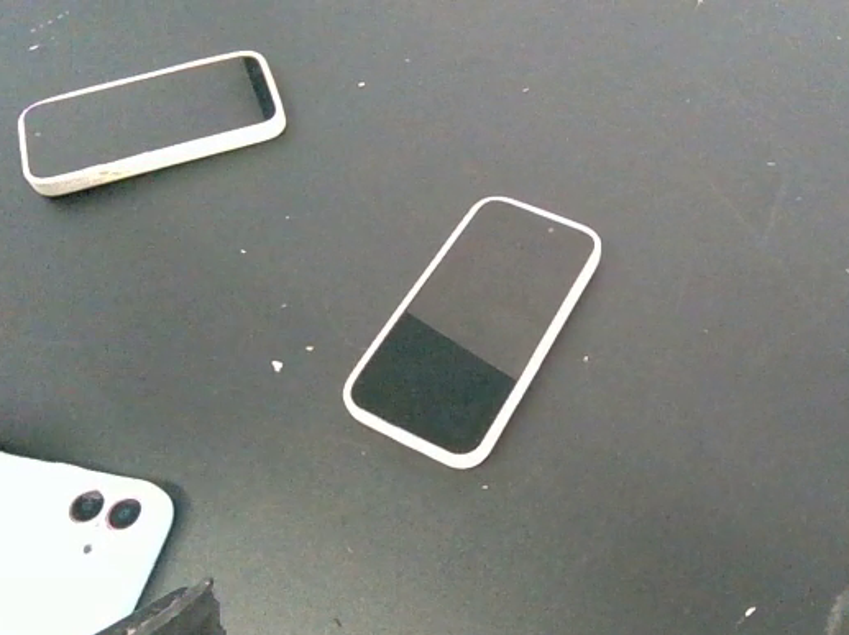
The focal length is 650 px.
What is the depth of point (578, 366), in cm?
31.9
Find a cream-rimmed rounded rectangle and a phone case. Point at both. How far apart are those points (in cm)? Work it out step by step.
Cream-rimmed rounded rectangle: at (61, 184), depth ≈ 36.5 cm
Phone case: at (68, 578), depth ≈ 26.7 cm
Difference across the image ≈ 21.1 cm
Depth difference = 36.5 - 26.7 = 9.8 cm
Distance = sqrt(difference across the image^2 + depth difference^2) = sqrt(21.1^2 + 9.8^2) = 23.3 cm
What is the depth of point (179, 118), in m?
0.387
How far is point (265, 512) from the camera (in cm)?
28.4
